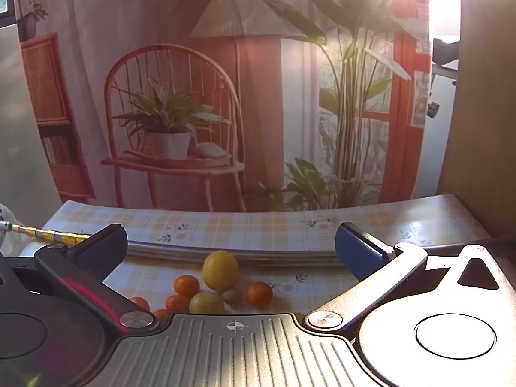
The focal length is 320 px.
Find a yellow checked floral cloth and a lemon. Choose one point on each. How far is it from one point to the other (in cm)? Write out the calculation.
Yellow checked floral cloth: pixel (428, 221), depth ≈ 53.5 cm
Lemon: pixel (221, 267), depth ≈ 43.8 cm
Offset in the image plane ≈ 40.4 cm
Depth offset = 53.5 - 43.8 = 9.7 cm
Straight-line distance = √(offset in the image plane² + depth offset²) = √(40.4² + 9.7²) = 41.5 cm
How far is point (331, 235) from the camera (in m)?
0.546
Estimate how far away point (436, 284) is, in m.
0.071
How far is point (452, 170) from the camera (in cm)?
60.0
